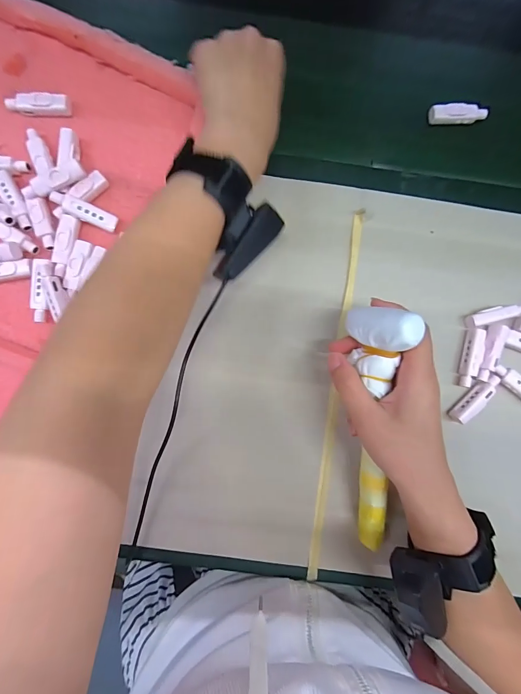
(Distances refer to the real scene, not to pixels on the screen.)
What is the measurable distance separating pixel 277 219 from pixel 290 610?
0.329m

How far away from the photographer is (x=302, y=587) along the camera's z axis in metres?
0.300

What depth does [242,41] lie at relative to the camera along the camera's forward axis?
263mm

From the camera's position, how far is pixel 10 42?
328 mm

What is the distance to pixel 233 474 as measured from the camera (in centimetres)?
31.8

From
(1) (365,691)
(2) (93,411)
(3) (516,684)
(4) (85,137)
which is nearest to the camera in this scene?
(2) (93,411)

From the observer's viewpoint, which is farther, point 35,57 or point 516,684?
point 35,57

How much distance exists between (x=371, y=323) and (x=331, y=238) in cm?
11.9

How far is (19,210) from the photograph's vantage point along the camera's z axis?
310 millimetres

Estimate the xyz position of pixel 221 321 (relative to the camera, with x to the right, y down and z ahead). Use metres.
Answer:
(-0.038, -0.025, 0.327)

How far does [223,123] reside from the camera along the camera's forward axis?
9.71 inches

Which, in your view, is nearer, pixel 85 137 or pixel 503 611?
pixel 503 611

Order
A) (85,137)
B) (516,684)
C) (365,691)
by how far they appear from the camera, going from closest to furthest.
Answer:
(365,691)
(516,684)
(85,137)

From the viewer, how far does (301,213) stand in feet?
1.092

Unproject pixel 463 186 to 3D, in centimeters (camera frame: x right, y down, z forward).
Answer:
(20.6, -16.3, 34.6)

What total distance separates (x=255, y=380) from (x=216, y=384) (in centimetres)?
3.8

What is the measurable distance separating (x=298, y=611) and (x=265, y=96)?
0.417 m

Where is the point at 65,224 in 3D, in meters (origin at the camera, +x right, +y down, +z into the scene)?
(-0.177, -0.111, 0.308)

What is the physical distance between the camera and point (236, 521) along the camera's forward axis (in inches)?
12.38

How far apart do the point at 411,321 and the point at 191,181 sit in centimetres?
18.1

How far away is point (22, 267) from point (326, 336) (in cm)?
28.6

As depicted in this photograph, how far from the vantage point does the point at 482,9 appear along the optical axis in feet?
2.229

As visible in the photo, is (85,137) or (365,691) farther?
(85,137)
